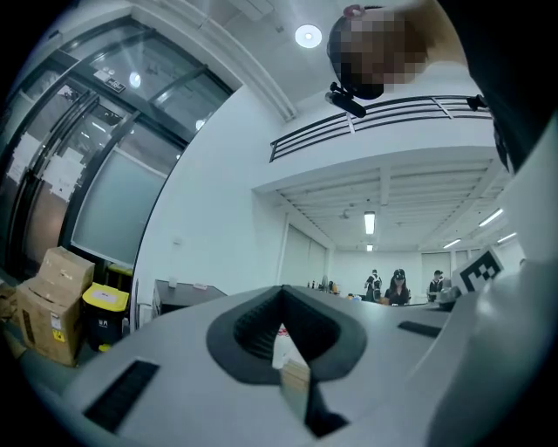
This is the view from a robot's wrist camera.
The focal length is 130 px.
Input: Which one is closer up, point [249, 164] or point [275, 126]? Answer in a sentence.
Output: Point [249, 164] is in front.
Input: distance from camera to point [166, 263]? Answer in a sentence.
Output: I'd estimate 1.10 m.
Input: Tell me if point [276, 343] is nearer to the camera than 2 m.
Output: Yep.
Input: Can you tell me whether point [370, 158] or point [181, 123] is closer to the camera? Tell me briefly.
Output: Closer: point [370, 158]
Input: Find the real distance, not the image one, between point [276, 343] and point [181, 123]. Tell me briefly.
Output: Approximately 3.04 m.
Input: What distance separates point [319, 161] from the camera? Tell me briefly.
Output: 1.45 m, roughly.
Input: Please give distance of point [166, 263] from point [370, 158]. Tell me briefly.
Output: Roughly 2.38 m.
